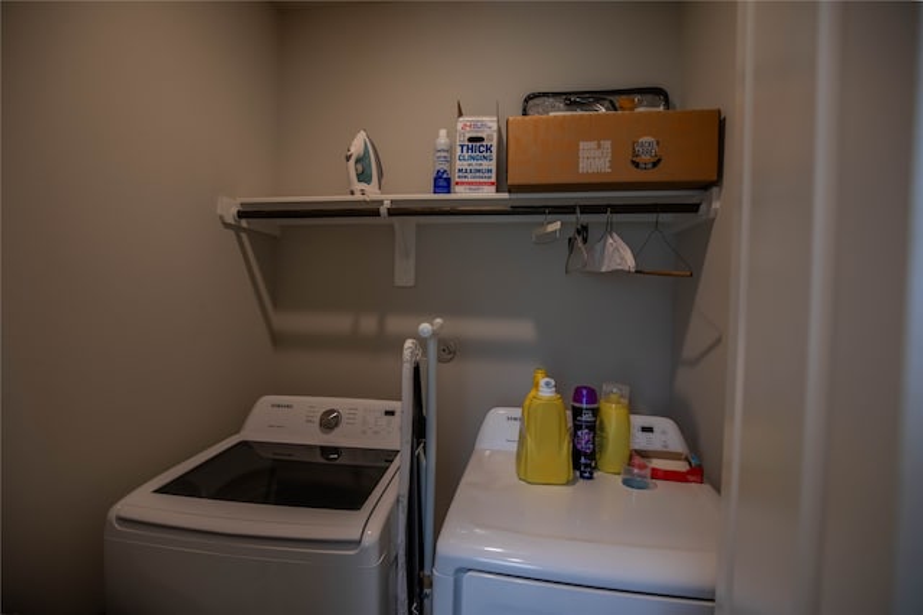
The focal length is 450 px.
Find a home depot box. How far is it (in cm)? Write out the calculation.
Pixel: (613, 150)
Endpoints: (506, 155), (718, 146)
Apparent size = sqrt((718 - 506)**2 + (155 - 146)**2) = 212 px
Physical size ~ 49.6 cm
Distance from the camera = focal length * physical size / apparent size = 450 * 49.6 / 212 = 105.3 cm
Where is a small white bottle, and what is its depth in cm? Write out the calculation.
Pixel: (442, 163)
Endpoints: (442, 194), (443, 129)
Apparent size = sqrt((443 - 442)**2 + (194 - 129)**2) = 65 px
Physical size ~ 18.3 cm
Distance from the camera = focal length * physical size / apparent size = 450 * 18.3 / 65 = 126.7 cm
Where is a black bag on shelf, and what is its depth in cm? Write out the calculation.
Pixel: (596, 101)
Endpoints: (522, 104), (668, 97)
Apparent size = sqrt((668 - 522)**2 + (104 - 97)**2) = 146 px
Physical size ~ 43.1 cm
Distance from the camera = focal length * physical size / apparent size = 450 * 43.1 / 146 = 132.8 cm
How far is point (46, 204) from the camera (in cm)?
88.1
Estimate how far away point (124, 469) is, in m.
1.026
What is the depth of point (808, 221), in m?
0.440
